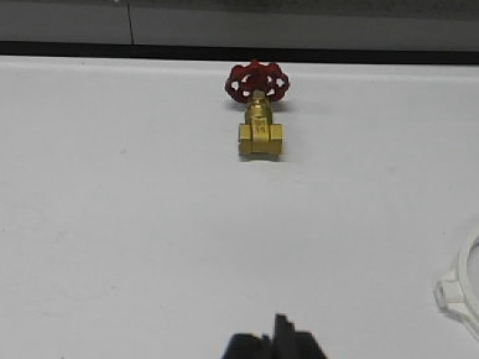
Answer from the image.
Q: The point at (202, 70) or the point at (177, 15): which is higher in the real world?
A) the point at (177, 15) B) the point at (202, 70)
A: A
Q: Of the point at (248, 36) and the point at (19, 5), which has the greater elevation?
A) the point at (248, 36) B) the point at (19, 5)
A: B
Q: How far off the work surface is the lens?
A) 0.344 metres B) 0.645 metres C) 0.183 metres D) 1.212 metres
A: A
